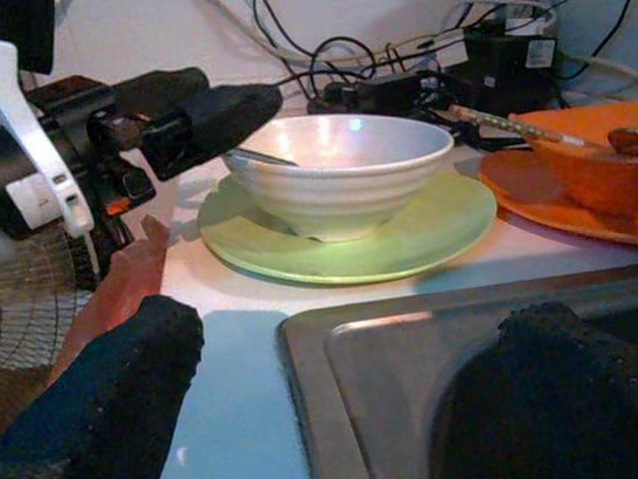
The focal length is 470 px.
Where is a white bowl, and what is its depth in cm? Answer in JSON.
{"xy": [311, 196], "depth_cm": 27.5}
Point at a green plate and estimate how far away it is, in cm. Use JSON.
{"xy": [450, 216], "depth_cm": 33.6}
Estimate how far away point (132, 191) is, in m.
0.221
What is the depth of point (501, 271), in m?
0.295
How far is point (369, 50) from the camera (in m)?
0.764
